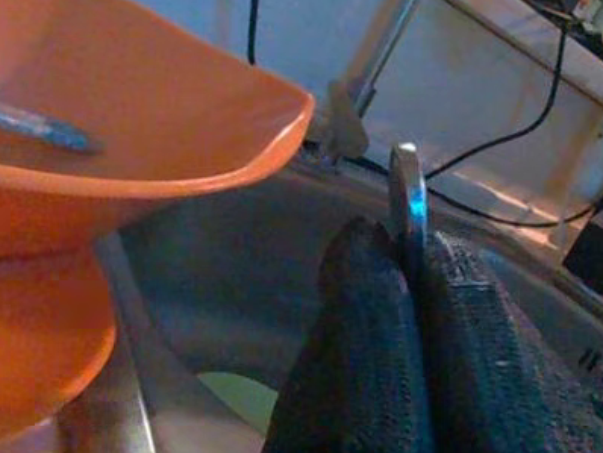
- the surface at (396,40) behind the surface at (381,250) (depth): 18.0 inches
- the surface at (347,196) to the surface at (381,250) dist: 18.7 inches
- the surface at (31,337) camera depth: 6.7 inches
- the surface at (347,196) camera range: 22.0 inches
